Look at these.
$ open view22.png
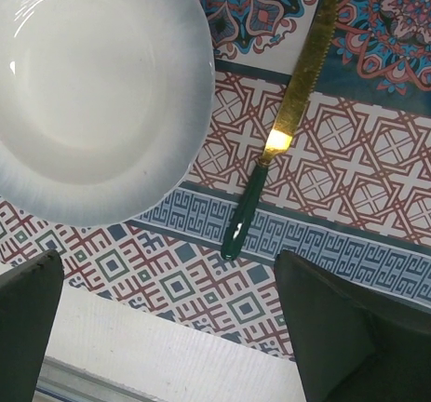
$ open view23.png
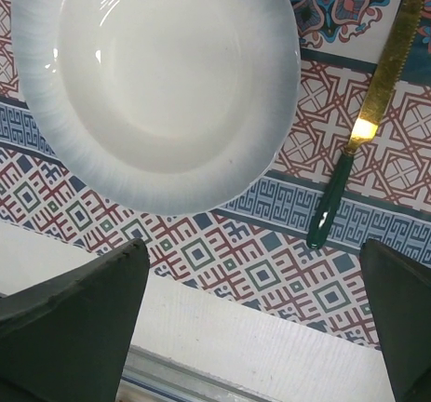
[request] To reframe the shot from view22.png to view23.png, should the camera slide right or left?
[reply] Left.
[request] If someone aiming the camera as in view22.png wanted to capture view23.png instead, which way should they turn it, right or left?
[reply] Left.
